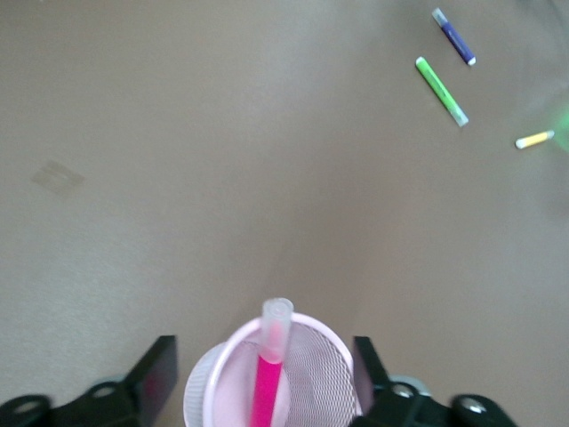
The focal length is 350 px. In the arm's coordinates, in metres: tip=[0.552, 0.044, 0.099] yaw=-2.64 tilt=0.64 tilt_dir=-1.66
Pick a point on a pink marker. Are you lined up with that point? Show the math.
Pink marker: at (267, 382)
Spot straight below the gripper: (231, 355)
Offset right in the image ~ 0.015 m
Offset up in the image ~ -0.016 m
Image right, in the arm's axes = (cos(yaw), sin(yaw)) = (cos(-2.64), sin(-2.64)) = (-0.877, -0.481)
Image up, in the arm's axes = (-sin(yaw), cos(yaw)) = (0.481, -0.877)
Move = offset right * image right + offset up * image up = 0.015 * (-0.877, -0.481) + (-0.016) * (0.481, -0.877) = (-0.021, 0.007) m
New position = tip + move = (0.552, 0.044) + (-0.021, 0.007) = (0.531, 0.051) m
Length of the move = sqrt((-0.021)**2 + 0.007**2) = 0.022 m
Lined up (within 0.02 m)? 0.022 >= 0.02, so no
